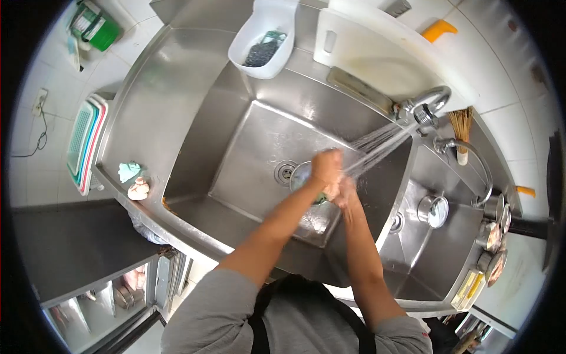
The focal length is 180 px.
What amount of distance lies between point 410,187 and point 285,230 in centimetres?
83.3

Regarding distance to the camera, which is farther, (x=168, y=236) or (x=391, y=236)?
(x=391, y=236)

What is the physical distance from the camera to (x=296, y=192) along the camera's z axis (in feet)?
1.322

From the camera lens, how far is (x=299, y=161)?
32.30 inches

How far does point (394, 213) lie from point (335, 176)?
0.697ft

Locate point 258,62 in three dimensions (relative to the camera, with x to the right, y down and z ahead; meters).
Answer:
(-0.068, -0.288, 0.384)

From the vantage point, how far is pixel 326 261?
71.5 centimetres

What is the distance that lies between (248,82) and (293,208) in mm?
530

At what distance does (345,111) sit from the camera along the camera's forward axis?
71.5cm

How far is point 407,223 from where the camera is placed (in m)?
0.819

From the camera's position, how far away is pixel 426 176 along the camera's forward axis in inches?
31.65

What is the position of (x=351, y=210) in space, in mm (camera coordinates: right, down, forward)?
(163, 82, 425)

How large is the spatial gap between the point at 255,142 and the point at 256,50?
0.460m

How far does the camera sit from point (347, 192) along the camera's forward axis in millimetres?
435

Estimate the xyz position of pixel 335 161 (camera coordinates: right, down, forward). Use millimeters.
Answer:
(124, -41, 446)

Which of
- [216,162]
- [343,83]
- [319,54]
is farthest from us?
[216,162]

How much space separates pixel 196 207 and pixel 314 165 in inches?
23.88

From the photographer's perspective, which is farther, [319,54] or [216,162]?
[216,162]

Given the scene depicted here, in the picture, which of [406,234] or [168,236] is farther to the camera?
[406,234]

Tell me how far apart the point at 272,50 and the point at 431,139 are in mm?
555

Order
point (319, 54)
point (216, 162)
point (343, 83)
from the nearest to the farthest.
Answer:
point (319, 54) < point (343, 83) < point (216, 162)

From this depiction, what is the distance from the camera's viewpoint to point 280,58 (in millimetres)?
365

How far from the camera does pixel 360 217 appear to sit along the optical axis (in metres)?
0.412
